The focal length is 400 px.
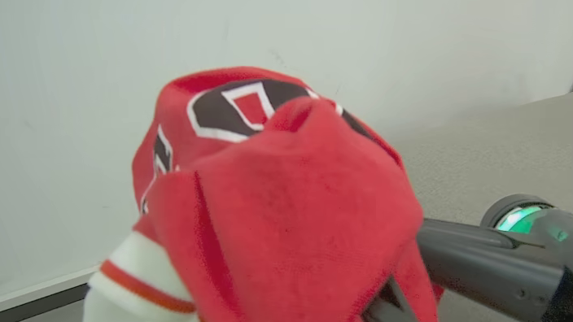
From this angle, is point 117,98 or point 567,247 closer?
point 567,247

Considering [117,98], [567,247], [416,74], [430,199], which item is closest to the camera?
[567,247]

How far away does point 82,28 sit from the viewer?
0.61m

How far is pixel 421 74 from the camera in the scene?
106.2 centimetres

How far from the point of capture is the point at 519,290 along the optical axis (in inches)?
5.34

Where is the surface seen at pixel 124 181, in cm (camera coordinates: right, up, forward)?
(-29.2, -4.0, 73.8)

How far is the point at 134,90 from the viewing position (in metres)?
0.69

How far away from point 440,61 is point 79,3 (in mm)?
852

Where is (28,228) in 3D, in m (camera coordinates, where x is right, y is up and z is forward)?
(-0.435, -0.114, 0.675)

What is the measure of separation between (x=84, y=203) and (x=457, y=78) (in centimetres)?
100.9

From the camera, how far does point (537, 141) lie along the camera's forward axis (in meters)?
0.74

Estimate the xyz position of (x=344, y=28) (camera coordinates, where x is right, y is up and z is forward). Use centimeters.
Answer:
(12.3, 27.3, 86.6)

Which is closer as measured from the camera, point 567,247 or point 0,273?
point 567,247

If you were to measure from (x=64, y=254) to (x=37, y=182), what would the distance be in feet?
0.51

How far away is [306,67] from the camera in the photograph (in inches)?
33.54

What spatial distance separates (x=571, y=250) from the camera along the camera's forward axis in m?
0.13

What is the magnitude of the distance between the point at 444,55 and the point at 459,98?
0.616ft

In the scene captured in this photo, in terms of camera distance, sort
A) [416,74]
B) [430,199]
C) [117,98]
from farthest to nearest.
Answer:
[416,74], [117,98], [430,199]

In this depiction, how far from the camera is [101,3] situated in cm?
61.5

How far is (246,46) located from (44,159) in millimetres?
389

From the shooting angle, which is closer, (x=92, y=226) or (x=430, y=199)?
(x=430, y=199)

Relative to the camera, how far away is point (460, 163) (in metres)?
0.68

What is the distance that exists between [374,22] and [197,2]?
40.2 cm
